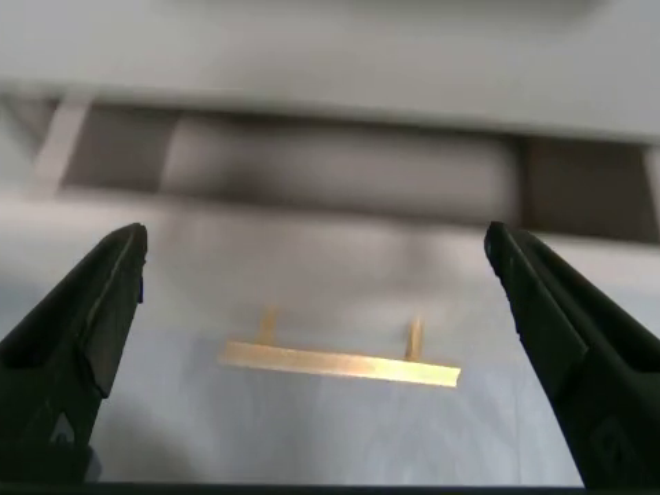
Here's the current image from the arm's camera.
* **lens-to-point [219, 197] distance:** 14.9 inches
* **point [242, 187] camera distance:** 15.2 inches
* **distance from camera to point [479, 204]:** 15.2 inches
